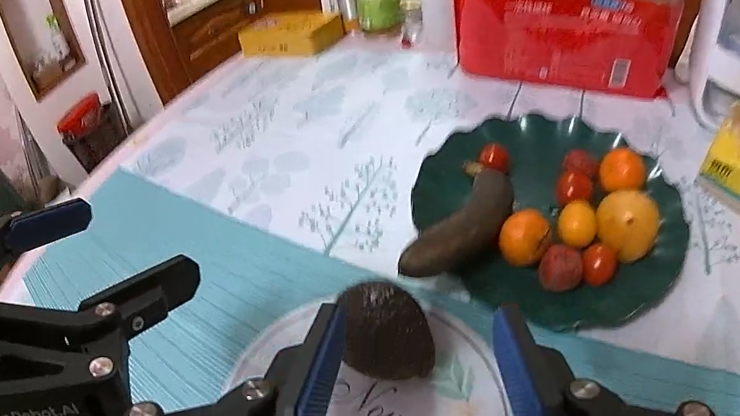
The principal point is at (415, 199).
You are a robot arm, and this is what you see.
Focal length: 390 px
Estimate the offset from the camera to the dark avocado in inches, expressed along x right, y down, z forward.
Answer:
[-0.7, 2.7, 8.5]
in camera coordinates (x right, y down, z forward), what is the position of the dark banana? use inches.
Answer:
[1.2, 0.5, 10.5]
